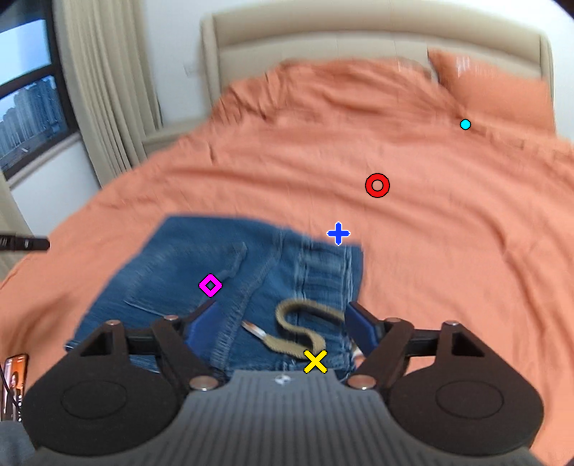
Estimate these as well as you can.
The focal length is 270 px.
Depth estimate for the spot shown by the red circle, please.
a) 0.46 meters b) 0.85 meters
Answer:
a
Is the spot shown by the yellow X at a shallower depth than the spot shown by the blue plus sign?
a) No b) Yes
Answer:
b
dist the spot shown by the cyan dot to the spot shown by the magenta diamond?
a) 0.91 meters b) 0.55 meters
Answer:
a
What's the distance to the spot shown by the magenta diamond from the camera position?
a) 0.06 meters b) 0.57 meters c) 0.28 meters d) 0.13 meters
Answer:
c
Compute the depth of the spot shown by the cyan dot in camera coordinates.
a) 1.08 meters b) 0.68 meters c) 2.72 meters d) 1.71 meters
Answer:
b
